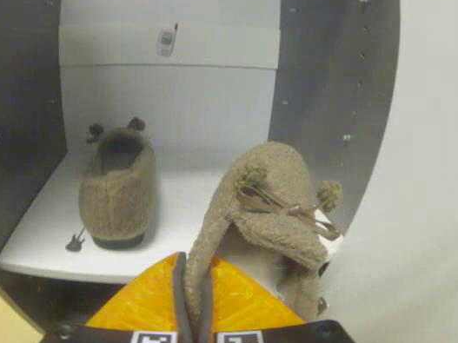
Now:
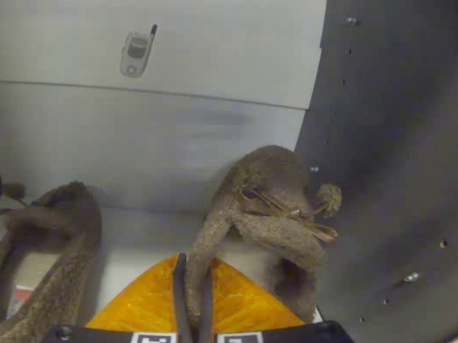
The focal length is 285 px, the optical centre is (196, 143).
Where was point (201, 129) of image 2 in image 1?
[211, 86]
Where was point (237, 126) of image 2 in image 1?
[234, 82]
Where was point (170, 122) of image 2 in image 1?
[192, 83]
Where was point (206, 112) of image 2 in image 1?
[213, 75]
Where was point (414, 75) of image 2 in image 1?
[324, 34]
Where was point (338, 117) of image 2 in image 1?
[294, 68]
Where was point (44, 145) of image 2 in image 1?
[106, 106]
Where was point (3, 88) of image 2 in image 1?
[74, 69]
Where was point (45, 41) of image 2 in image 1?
[105, 37]
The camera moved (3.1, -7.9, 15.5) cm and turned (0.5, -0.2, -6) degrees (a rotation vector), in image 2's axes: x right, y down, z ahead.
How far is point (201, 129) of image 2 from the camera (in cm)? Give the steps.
Match in image 1: (211, 86)
Lens distortion: too large to triangulate
Estimated depth ≈ 28.3 cm
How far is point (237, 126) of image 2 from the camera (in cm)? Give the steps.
Match in image 1: (234, 82)
Lens distortion: too large to triangulate
Estimated depth ≈ 28.4 cm
